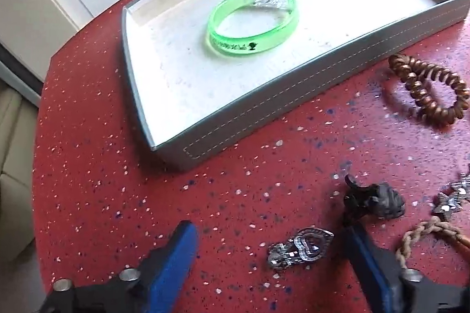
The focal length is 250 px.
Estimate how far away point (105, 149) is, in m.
0.17
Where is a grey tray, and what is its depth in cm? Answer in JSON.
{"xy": [308, 71], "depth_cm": 12.6}
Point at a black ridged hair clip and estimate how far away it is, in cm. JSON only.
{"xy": [376, 199], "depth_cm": 9.8}
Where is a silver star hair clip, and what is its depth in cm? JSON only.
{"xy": [466, 184], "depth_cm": 11.0}
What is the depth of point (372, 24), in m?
0.17
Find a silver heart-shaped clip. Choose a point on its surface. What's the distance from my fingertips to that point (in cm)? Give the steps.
Where the fingertips would meet: at (270, 223), depth ≈ 13.1 cm
Silver heart-shaped clip: at (301, 250), depth ≈ 11.8 cm
Ahead = object depth - fingertip depth = 11.8 - 13.1 = -1.3 cm
Right of the fingertips ≈ 1.5 cm
Down from the fingertips ≈ 1.1 cm
Total distance = √(ahead² + right² + down²) = √((-1.3)² + 1.5² + 1.1²) = 2.3 cm
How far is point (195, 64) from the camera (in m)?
0.18
